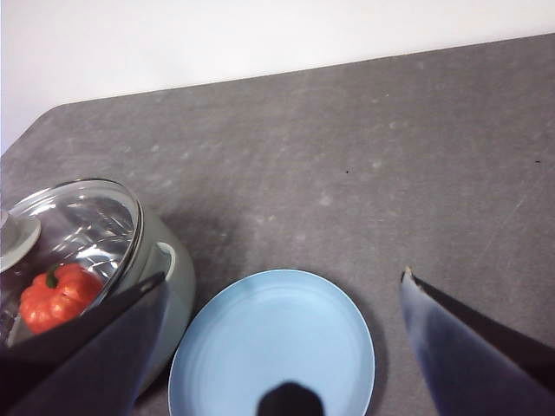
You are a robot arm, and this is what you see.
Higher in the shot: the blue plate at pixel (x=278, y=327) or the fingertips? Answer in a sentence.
The fingertips are higher in the shot.
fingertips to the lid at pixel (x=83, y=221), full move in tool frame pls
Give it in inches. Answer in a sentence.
Move the gripper 9 in to the left, 4 in down and 12 in forward.
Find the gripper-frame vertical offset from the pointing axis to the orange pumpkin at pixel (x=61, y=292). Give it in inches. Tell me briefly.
Move the gripper 6 in down.
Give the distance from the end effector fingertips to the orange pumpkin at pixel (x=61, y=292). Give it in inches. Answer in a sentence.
The orange pumpkin at pixel (x=61, y=292) is located 14 in from the end effector's fingertips.
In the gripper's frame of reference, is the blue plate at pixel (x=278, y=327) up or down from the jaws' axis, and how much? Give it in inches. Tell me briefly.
You'd move 8 in down.
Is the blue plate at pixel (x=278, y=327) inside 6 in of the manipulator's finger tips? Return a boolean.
false
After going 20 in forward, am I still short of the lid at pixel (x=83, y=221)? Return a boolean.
false
